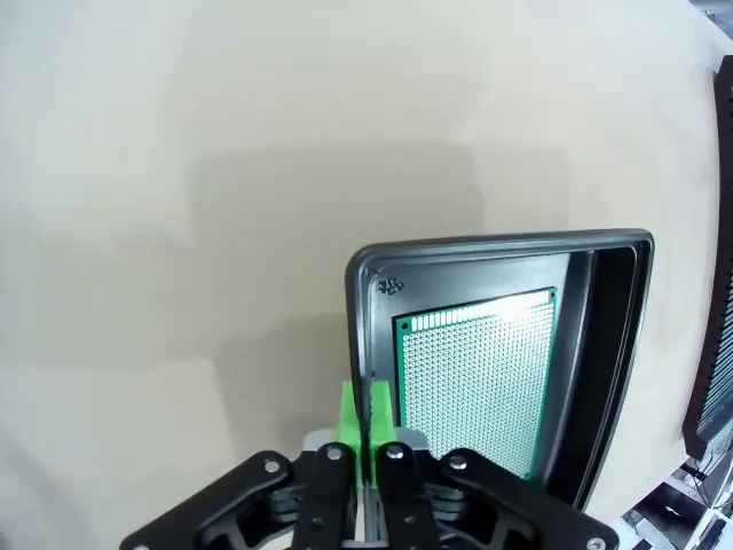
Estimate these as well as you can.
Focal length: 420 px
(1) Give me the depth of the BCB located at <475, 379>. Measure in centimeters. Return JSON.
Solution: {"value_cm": 16.2}
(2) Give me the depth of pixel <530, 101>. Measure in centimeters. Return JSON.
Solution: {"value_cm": 20.4}
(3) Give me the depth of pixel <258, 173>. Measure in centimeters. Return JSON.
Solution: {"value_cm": 16.3}
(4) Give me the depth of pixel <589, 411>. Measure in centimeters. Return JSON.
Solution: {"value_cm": 17.2}
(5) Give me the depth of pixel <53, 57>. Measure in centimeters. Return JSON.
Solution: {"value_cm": 11.8}
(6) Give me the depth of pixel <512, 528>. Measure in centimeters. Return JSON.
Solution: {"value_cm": 8.0}
